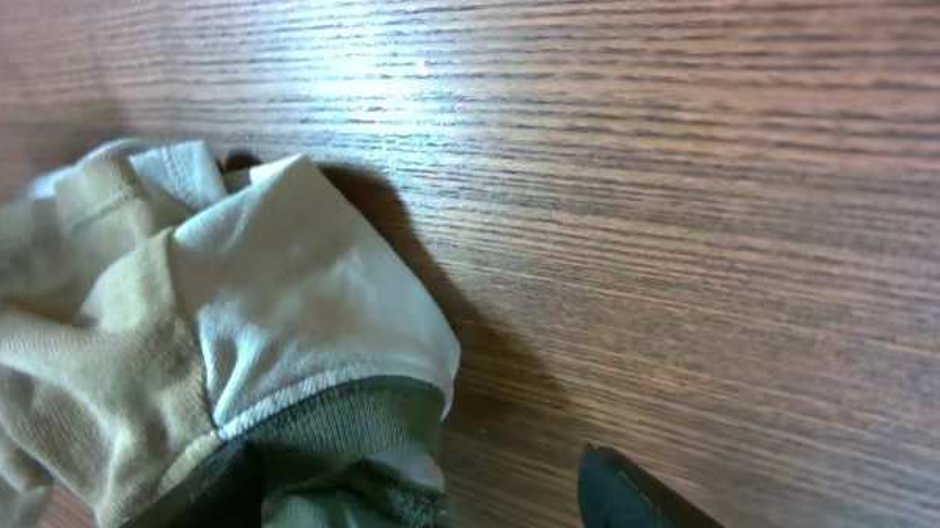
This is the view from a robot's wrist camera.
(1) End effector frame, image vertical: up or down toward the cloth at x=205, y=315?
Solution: up
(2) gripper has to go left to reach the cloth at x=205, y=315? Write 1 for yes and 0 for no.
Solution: 1
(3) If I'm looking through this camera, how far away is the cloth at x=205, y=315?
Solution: about 108 mm
